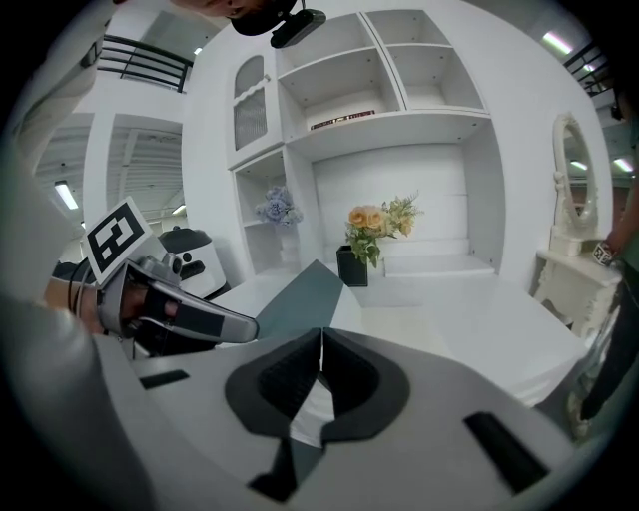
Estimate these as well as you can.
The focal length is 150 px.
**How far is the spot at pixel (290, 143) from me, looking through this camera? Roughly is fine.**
46 cm

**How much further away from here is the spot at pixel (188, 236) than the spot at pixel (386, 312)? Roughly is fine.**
39 cm

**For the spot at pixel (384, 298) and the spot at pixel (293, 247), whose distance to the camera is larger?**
the spot at pixel (293, 247)

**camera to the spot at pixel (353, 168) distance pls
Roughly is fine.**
63 cm

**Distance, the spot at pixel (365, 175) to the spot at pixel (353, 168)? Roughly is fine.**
6 cm

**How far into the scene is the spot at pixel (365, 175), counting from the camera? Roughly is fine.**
62 cm

